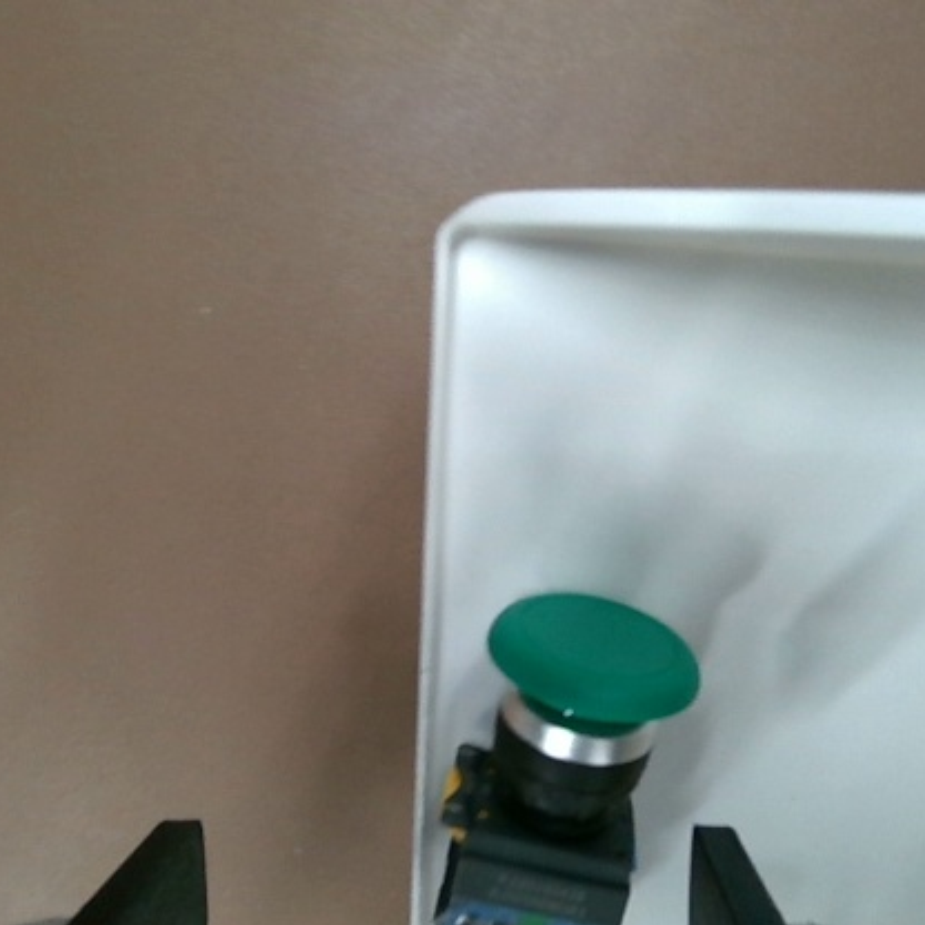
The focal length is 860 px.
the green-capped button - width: 3.9 centimeters
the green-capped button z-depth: 15.3 centimeters
